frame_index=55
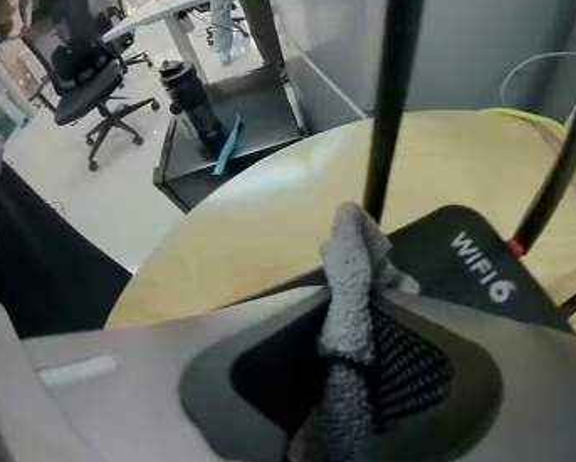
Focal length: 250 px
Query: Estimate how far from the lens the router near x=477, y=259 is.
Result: 0.106 m.
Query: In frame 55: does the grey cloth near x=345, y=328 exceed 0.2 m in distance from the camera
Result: No.
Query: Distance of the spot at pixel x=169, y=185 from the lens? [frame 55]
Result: 0.622 m.
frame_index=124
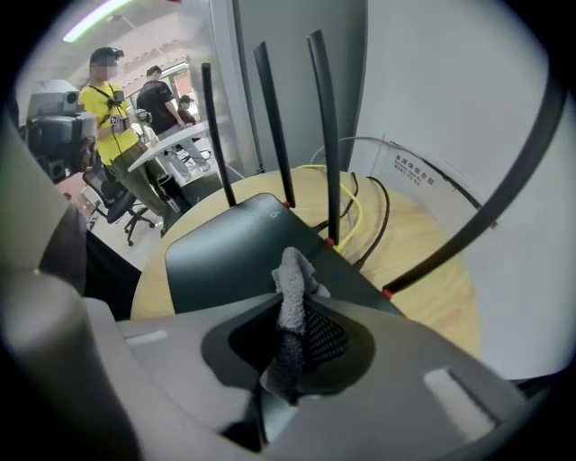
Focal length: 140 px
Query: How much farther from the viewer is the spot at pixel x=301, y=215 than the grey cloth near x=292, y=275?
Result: 0.125 m.
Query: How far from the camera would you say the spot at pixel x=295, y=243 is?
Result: 0.141 m.
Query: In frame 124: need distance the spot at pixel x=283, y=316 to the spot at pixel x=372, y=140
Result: 0.423 m.
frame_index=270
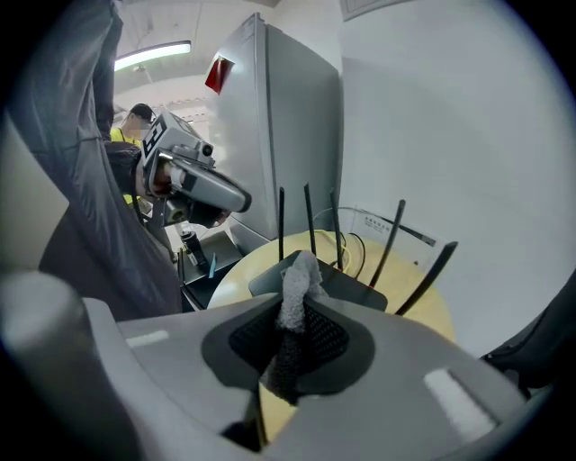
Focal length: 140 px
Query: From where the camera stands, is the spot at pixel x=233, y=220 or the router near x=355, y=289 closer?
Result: The router near x=355, y=289.
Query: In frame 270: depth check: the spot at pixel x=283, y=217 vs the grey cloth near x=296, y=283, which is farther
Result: The spot at pixel x=283, y=217.
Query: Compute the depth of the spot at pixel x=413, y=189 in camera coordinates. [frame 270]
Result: 0.314 m.
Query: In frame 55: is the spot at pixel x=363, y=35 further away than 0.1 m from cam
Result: Yes.
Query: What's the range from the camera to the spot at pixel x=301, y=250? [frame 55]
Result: 0.186 m.
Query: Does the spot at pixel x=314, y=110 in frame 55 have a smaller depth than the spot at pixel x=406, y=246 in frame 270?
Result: No.
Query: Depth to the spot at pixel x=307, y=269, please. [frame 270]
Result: 0.116 m.
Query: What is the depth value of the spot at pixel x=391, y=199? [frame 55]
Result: 0.183 m.
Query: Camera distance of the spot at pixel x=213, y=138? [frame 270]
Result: 0.590 m.
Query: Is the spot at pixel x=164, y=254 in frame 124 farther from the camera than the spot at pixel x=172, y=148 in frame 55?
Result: No.
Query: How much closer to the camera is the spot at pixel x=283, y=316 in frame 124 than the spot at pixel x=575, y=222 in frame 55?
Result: 0.032 m.
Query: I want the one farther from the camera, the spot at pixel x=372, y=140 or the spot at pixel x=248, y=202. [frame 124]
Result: The spot at pixel x=372, y=140.
